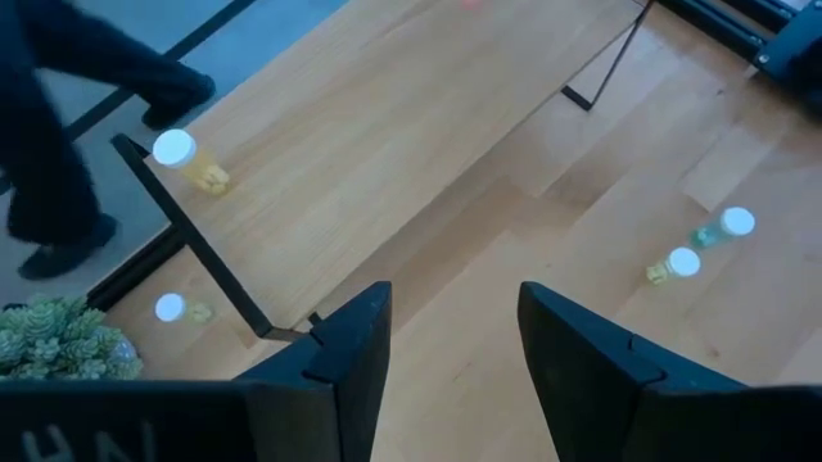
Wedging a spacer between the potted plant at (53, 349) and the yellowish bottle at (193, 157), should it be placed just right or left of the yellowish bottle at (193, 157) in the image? left
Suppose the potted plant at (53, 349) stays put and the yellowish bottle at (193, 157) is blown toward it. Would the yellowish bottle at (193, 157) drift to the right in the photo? no
